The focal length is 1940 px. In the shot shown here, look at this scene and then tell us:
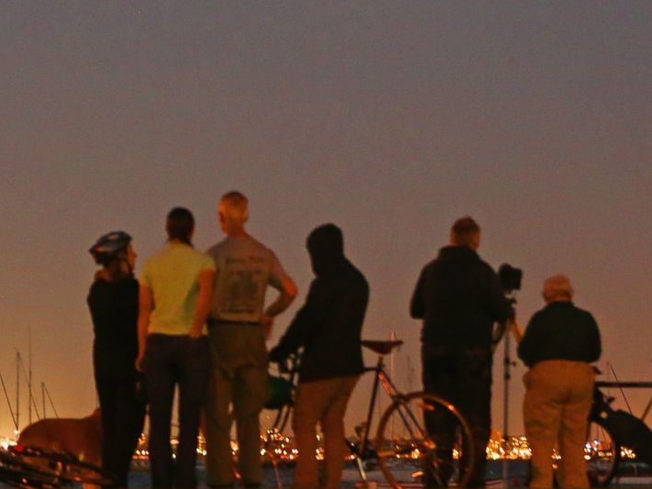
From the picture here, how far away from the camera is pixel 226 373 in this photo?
1403 centimetres

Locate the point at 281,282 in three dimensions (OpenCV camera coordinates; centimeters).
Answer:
(-32, 27, 1404)

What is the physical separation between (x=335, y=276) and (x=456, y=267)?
111cm

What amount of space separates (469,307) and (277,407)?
1684 millimetres

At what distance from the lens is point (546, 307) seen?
15.0 metres

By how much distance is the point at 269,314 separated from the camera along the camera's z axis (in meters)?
14.1

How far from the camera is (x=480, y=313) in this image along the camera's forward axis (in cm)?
1488

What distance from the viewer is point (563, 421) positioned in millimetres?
15089

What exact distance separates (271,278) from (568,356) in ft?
8.07

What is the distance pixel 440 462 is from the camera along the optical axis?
14.9 m

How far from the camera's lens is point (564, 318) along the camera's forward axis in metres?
14.8

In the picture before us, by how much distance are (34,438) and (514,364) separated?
12.9ft

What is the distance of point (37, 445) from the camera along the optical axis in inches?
582

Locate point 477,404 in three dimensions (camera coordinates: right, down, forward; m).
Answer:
(1.16, 1.23, 14.89)

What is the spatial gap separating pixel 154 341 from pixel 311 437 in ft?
5.20

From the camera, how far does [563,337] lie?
14.8 m

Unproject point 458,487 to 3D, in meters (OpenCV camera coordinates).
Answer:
(1.00, 1.83, 14.61)

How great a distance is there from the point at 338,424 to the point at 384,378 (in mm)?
808
